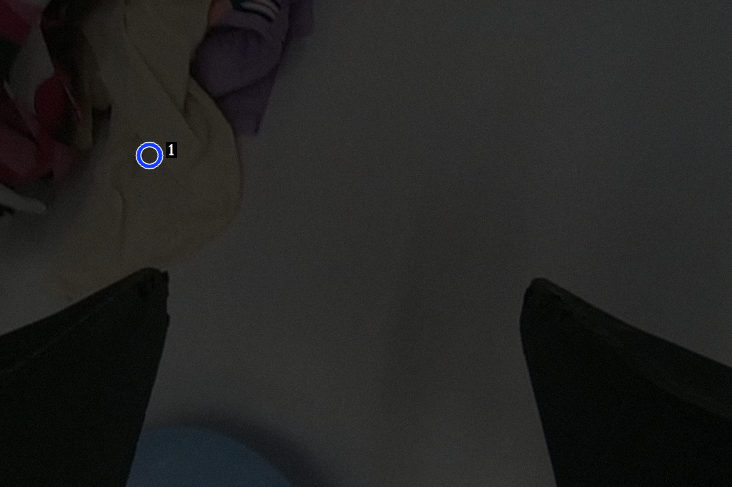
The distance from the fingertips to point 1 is 30.6 centimetres.
